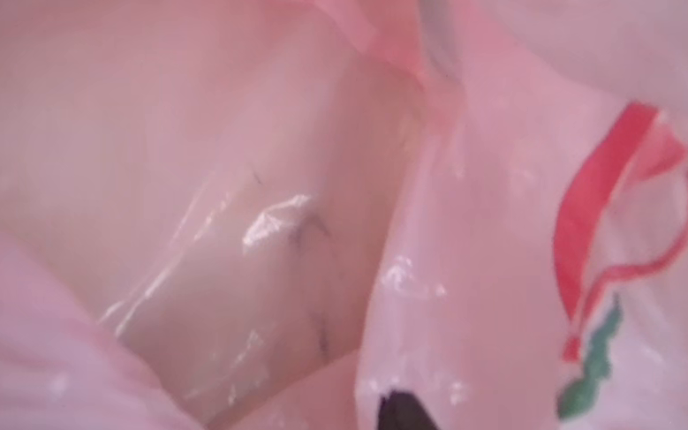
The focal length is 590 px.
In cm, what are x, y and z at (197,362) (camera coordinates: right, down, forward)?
(-3.5, 3.1, 14.3)

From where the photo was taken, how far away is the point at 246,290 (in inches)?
5.86

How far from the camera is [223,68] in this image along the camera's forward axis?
15.3 cm

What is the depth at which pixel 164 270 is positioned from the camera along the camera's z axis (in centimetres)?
14.3

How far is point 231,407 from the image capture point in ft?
0.476

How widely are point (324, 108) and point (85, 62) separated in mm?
65

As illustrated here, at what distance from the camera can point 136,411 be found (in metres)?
0.136

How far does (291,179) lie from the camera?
0.155 m

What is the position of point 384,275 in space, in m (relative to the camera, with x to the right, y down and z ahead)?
(0.009, 0.013, 0.152)

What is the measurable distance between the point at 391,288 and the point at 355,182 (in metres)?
0.027

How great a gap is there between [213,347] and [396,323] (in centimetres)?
4.4

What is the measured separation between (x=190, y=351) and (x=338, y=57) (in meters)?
0.081

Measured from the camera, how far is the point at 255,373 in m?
0.147

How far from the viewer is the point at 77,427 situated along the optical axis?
0.439 ft

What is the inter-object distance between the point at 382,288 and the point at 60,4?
10.7cm

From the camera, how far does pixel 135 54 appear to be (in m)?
0.146

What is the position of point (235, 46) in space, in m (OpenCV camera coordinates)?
(-0.030, -0.043, 0.155)

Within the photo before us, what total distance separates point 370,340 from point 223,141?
57 mm
